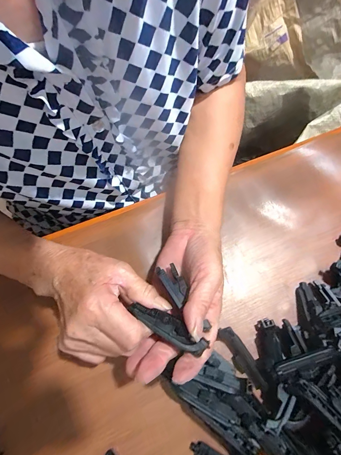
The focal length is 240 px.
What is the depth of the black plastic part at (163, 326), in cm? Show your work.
Edge pixels: (136, 302), (202, 354)
Actual size ≈ 7.3 cm
Size in the image = √((202 - 136)² + (354 - 302)²) = 84 px
Distance = focal length × actual size / size in the image = 240 × 7.3 / 84 = 20.9 cm
